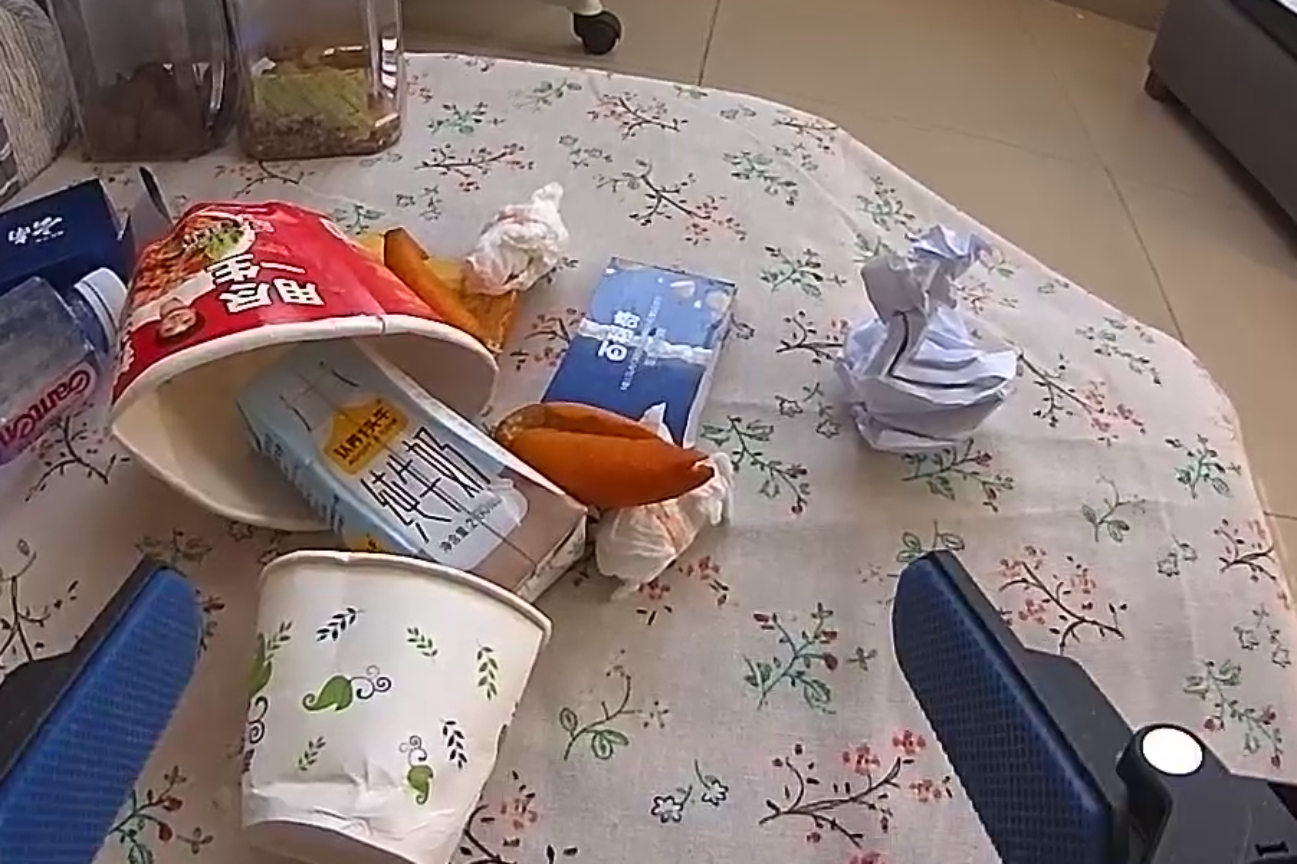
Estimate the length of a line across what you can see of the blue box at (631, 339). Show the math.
Physical size: about 5.5 cm
Endpoints: (581, 323), (713, 365)
Apparent size = sqrt((713 - 581)^2 + (365 - 323)^2) = 139 px
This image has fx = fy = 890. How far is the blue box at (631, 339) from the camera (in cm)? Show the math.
Distance = focal length * physical size / apparent size = 890 * 5.5 / 139 = 35.2 cm
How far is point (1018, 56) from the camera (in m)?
1.296
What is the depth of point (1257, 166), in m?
0.985
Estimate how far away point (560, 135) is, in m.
0.496
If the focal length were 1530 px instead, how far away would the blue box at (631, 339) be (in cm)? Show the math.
Distance = focal length * physical size / apparent size = 1530 * 5.5 / 139 = 60.5 cm
